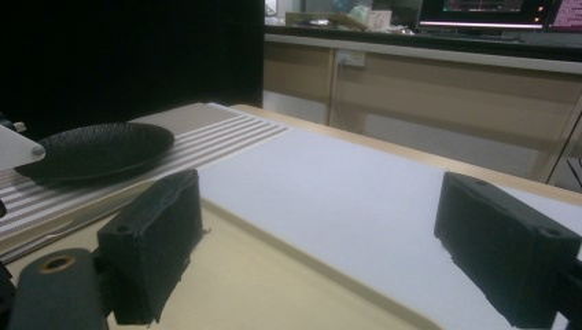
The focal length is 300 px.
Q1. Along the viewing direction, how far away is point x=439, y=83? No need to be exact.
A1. 1071 millimetres.

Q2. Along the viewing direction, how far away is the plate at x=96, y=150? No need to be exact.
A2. 467 millimetres.

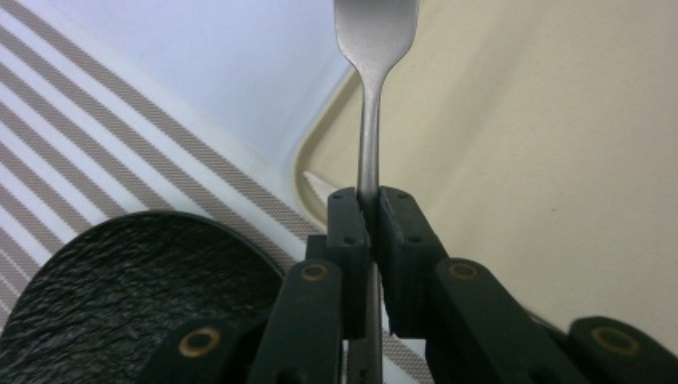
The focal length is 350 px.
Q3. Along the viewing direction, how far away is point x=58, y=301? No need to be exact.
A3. 209 millimetres.

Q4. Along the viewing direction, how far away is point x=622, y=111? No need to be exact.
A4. 182 millimetres.

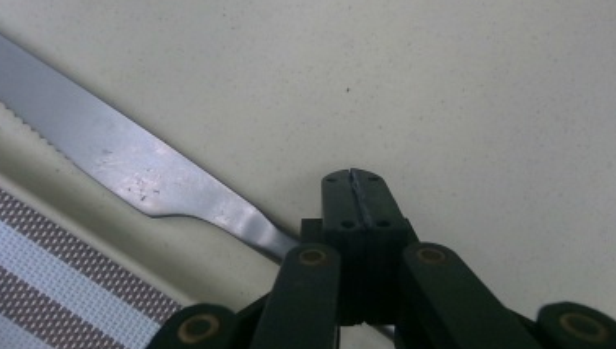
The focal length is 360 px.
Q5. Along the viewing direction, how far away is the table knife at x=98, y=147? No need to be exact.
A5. 110 millimetres.

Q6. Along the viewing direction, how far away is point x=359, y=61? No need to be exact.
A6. 114 millimetres.

